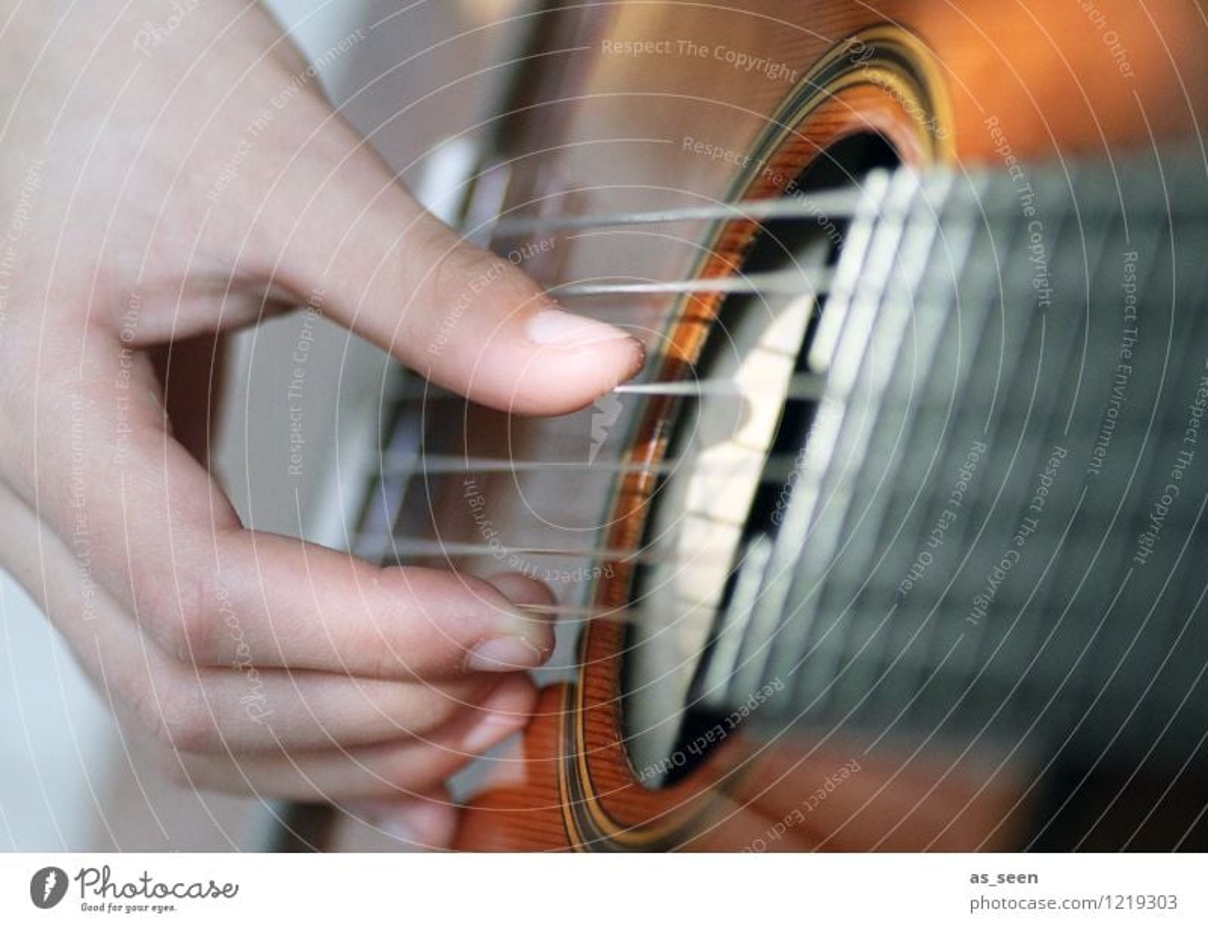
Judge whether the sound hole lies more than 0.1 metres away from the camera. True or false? true
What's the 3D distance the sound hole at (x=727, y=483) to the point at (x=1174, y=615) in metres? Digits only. 0.065
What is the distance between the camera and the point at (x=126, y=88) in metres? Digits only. 0.221
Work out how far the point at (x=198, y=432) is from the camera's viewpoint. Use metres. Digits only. 0.223
